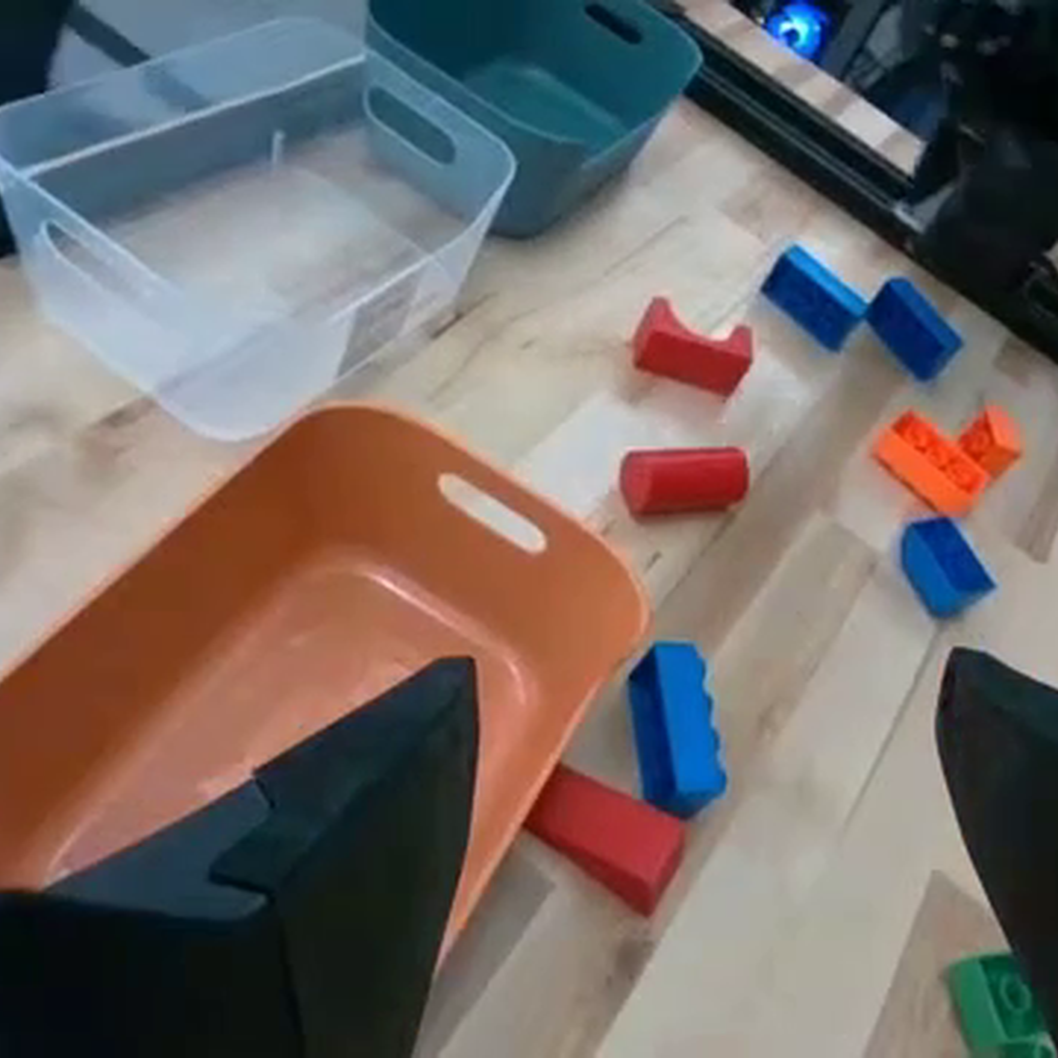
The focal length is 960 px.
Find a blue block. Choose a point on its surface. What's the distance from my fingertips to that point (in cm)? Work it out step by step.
Where the fingertips would meet: at (705, 706), depth ≈ 11.0 cm
Blue block: at (671, 703), depth ≈ 37.7 cm
Forward = object depth - fingertip depth = 37.7 - 11.0 = 26.7 cm
Right of the fingertips ≈ 1.1 cm
Down from the fingertips ≈ 4.6 cm
Straight-line distance = √(forward² + right² + down²) = √(26.7² + 1.1² + 4.6²) = 27.1 cm
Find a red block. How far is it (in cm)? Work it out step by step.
Location: (618, 836)
Opposite edges: (587, 871), (626, 798)
Span in the image = √((626 - 587)² + (871 - 798)²) = 83 px
Physical span ≈ 3.0 cm
Distance from the camera = focal length × physical span / span in the image = 960 × 3.0 / 83 = 34.7 cm
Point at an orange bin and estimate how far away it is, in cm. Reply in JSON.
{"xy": [368, 559], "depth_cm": 39.0}
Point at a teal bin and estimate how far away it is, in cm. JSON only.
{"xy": [565, 72], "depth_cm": 65.9}
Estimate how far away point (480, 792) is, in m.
0.356
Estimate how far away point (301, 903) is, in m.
0.062
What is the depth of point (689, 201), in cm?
65.5
